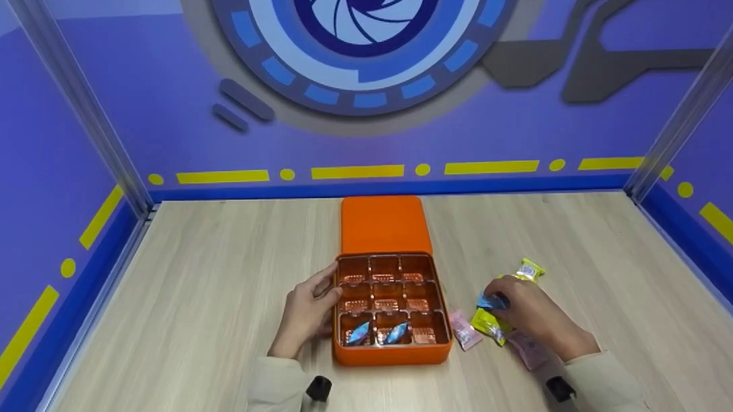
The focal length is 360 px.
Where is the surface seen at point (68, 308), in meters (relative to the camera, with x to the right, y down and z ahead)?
(-0.553, 0.192, 0.628)

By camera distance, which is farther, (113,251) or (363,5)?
(113,251)

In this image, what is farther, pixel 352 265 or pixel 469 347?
pixel 352 265

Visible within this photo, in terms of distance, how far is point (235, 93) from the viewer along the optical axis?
0.68 meters

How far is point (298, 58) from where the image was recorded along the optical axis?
64.4cm

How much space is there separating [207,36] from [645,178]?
1.00 m

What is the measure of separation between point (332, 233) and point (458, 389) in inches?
14.76

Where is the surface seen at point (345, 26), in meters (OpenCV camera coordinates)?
(-0.037, -0.317, 0.612)

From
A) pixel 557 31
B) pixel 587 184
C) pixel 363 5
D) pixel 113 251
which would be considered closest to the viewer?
pixel 363 5

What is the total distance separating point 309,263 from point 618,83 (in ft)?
2.31

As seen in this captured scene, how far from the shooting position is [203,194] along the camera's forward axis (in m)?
0.84

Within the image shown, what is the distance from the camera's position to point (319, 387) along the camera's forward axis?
0.51 m

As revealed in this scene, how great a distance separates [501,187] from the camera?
89.3 centimetres

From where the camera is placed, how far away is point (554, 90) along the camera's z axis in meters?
0.74

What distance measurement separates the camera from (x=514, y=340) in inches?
24.04

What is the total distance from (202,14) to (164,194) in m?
0.46

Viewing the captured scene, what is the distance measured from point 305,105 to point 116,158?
1.422 ft

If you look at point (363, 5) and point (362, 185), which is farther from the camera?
point (362, 185)

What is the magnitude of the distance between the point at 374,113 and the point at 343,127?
7.4 cm

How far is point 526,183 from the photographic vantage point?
35.22 inches

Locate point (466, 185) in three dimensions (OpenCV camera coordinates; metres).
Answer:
(0.241, -0.052, 0.883)

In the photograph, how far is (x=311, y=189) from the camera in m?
0.86

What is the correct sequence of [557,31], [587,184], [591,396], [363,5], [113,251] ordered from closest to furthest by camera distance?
[591,396] → [363,5] → [557,31] → [113,251] → [587,184]
